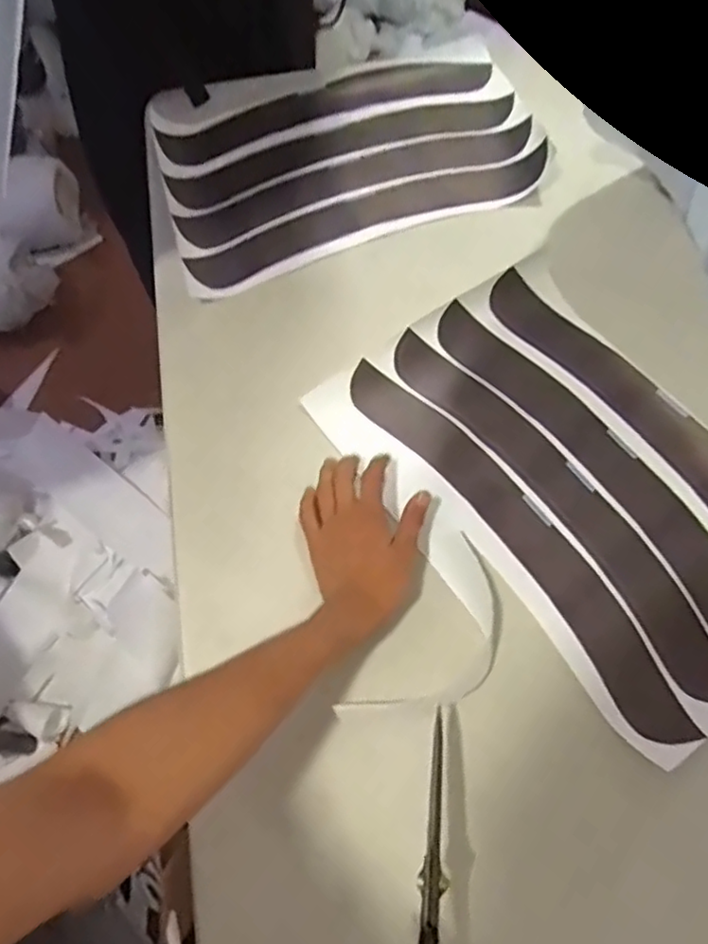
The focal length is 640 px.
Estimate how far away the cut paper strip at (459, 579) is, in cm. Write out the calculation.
Opposite edges: (443, 527), (339, 716)
Actual size ≈ 18.5 cm
Size in the image = sqrt((443 - 339)^2 + (716 - 527)^2) = 216 px
Depth = focal length * actual size / size in the image = 640 * 18.5 / 216 = 54.8 cm
